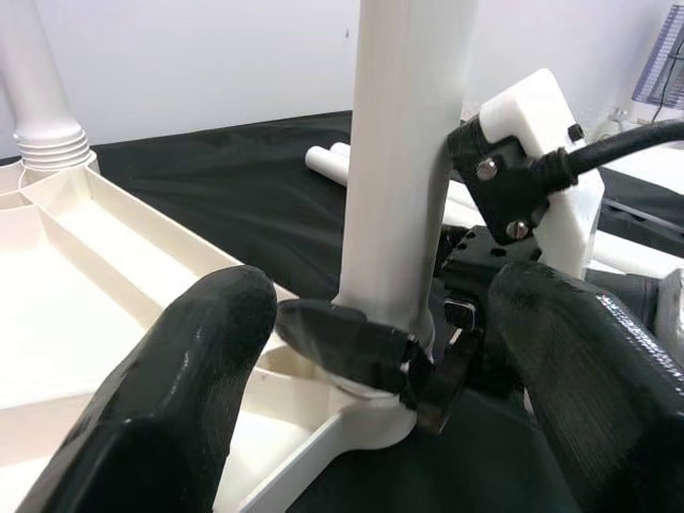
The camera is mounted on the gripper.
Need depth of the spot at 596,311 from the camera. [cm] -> ~7.0cm
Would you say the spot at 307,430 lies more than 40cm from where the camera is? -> No
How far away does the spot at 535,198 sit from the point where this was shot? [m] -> ~0.136m
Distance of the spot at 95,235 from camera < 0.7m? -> Yes
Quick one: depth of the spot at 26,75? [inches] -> ~13.3in
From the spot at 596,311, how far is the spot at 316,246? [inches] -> ~10.8in
